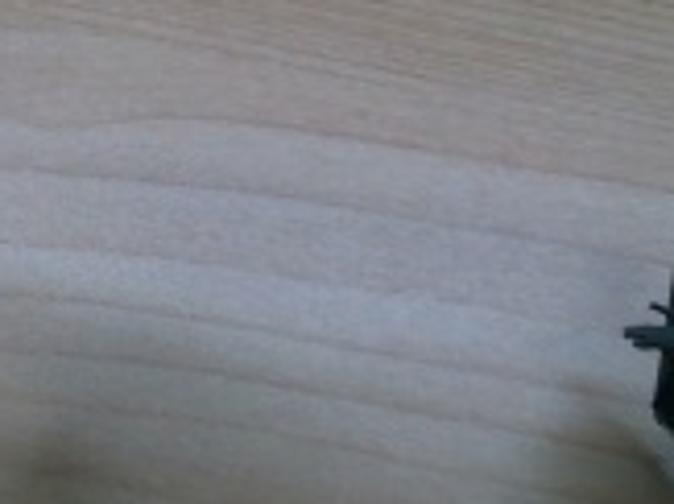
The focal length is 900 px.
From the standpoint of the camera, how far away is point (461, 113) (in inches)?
5.42

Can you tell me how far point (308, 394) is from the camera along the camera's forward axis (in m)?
0.118

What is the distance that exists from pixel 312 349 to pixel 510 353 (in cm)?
2.6

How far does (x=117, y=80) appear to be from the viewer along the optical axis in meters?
0.136

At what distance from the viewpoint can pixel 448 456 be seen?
0.115 m

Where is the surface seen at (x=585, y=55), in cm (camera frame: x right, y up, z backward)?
(3.8, 3.1, -14.4)

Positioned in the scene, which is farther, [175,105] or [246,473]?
[175,105]

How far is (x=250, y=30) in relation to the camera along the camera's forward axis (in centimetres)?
14.2

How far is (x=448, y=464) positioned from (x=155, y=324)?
1.65 inches

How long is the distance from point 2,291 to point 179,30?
0.050 m

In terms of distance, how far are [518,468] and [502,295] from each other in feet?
0.076

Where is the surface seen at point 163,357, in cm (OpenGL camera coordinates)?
(-2.3, -1.4, -11.9)

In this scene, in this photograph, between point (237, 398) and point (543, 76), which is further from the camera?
point (543, 76)

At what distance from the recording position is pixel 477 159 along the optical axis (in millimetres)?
134

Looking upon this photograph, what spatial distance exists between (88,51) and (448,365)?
7.3 centimetres

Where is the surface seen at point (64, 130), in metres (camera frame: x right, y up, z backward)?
(-0.040, 0.018, -0.128)

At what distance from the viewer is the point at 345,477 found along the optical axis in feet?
0.373

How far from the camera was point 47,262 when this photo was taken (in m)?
0.123

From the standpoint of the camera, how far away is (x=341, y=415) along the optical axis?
117 mm

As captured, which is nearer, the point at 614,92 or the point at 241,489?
the point at 241,489

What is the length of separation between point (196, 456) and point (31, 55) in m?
0.066
